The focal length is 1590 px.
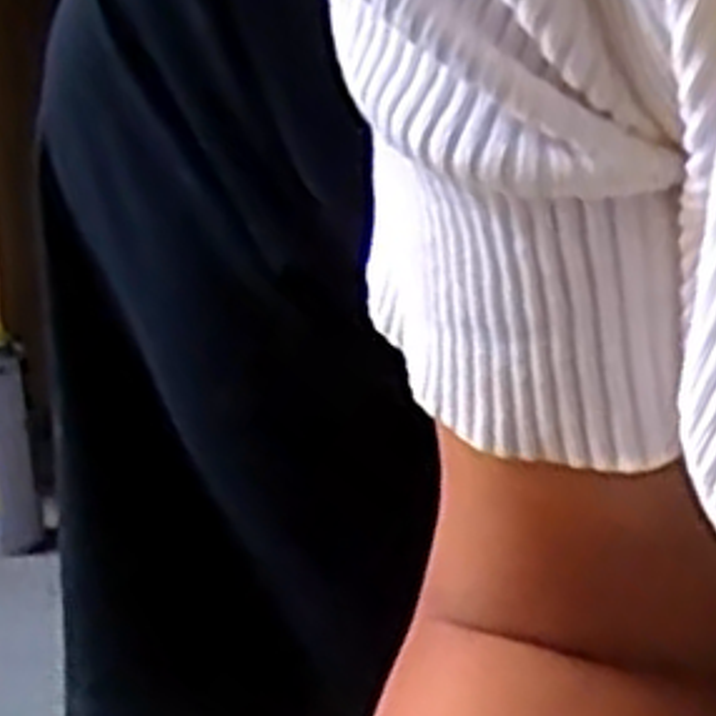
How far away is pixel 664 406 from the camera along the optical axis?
289 millimetres

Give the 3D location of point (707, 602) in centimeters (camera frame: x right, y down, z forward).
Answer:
(7.4, 5.2, 34.1)

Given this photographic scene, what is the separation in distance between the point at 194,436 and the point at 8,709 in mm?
543

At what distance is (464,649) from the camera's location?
0.349 meters

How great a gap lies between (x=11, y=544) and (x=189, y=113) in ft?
2.591

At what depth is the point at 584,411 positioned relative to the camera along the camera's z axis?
0.959 ft

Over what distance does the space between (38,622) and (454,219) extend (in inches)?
32.46

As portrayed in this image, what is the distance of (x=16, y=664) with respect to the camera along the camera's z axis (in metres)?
0.998

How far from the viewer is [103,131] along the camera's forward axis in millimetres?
442

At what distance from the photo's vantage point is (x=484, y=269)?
28.4cm

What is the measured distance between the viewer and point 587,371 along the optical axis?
0.288 meters

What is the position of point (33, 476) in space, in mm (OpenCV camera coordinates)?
(-241, 88, 1168)

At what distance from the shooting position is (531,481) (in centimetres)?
31.0

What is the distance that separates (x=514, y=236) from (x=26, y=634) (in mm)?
821

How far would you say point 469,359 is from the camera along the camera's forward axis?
0.303 m

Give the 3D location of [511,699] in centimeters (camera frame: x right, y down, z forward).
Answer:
(3.2, 7.1, 33.1)
